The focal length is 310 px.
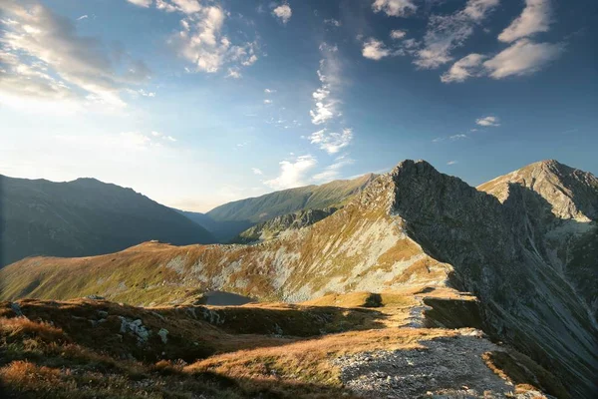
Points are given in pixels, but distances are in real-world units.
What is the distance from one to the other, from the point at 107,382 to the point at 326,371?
569 inches

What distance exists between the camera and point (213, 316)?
1855 inches

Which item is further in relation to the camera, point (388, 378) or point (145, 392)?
point (388, 378)

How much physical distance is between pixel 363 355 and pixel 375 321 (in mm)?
33092

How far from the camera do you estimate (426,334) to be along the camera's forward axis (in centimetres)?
3641

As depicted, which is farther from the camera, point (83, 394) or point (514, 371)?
point (514, 371)

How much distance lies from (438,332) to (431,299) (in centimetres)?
3843

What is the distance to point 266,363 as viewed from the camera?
939 inches

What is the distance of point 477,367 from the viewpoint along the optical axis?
26828 millimetres

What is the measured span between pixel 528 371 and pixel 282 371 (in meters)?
25.8

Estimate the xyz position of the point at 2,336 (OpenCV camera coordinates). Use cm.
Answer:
(-1496, 691, 1555)

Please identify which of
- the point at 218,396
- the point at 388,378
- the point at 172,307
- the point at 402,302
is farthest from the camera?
the point at 402,302

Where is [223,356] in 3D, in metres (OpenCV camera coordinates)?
(-6.30, 13.15, 25.81)

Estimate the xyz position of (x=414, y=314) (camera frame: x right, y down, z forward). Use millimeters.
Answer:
(22016, 22016, 58938)

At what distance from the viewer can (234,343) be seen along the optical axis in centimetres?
3262

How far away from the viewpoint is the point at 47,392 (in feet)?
32.0

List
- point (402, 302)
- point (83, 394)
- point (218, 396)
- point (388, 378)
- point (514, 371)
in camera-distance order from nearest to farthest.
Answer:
1. point (83, 394)
2. point (218, 396)
3. point (388, 378)
4. point (514, 371)
5. point (402, 302)

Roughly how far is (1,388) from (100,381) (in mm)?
3486

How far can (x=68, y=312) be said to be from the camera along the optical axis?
25.6 metres

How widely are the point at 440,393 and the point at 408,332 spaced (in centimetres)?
1870

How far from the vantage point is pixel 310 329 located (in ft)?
170

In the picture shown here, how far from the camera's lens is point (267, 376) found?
67.5ft

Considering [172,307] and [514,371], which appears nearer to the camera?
[514,371]
